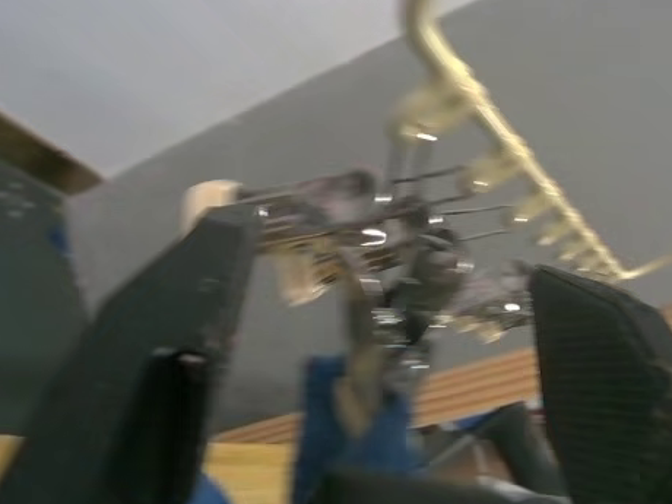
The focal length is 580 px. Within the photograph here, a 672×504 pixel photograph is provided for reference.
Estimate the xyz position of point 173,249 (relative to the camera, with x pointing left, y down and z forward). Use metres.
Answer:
(0.022, 0.000, 0.079)

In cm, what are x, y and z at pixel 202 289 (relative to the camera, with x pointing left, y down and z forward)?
(1.6, 0.5, 7.2)

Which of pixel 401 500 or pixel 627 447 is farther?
pixel 627 447

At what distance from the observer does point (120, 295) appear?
70 millimetres

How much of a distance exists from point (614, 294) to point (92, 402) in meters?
0.073

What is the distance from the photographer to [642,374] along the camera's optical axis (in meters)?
0.072

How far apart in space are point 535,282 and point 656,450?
0.040m

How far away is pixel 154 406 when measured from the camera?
0.205ft

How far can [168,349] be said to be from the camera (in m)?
0.064

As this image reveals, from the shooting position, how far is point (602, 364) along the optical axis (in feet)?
0.262

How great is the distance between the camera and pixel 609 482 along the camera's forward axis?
72mm

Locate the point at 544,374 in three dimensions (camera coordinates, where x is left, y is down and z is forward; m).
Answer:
(-0.033, 0.020, 0.092)

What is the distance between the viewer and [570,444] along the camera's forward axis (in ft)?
0.266

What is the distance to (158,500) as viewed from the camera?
0.217 ft

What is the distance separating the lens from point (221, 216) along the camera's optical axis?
0.089 meters

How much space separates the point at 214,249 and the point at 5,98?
1014mm

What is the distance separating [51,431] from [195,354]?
16 mm

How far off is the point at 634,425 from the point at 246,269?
5.4cm
